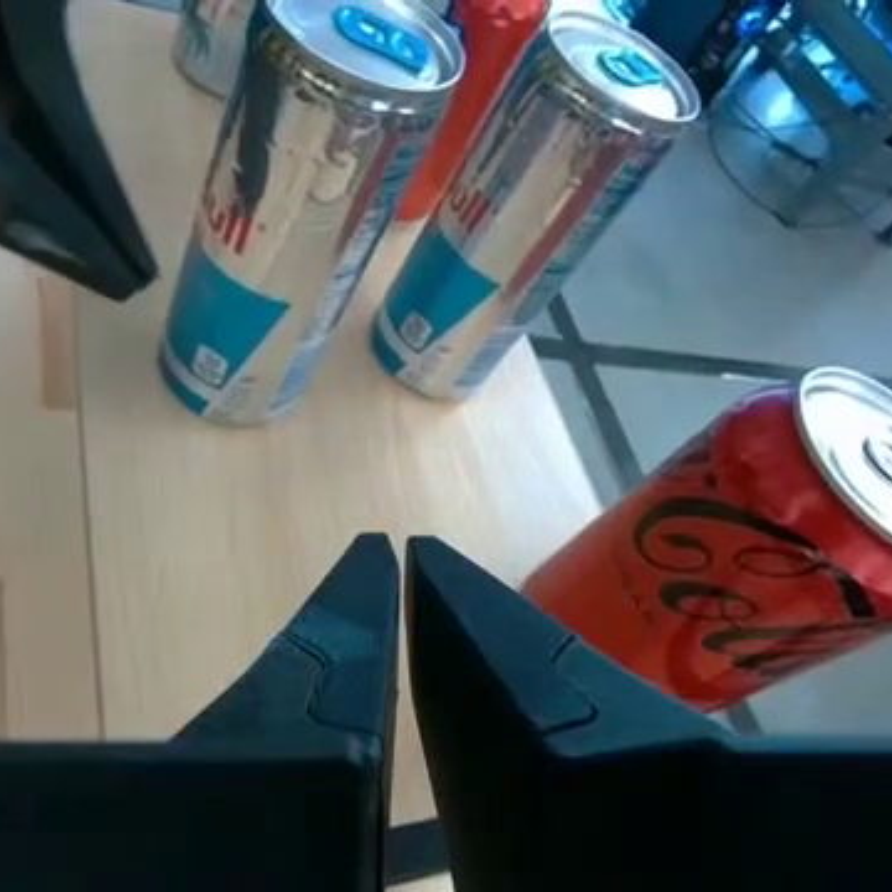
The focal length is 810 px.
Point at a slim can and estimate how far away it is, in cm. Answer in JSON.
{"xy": [595, 107], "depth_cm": 22.7}
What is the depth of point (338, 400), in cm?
30.4
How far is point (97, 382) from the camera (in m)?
0.272
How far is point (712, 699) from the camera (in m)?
0.222
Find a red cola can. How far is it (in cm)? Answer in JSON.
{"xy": [794, 543], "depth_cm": 17.9}
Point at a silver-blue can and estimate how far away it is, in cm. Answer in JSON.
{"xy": [353, 65], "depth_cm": 18.5}
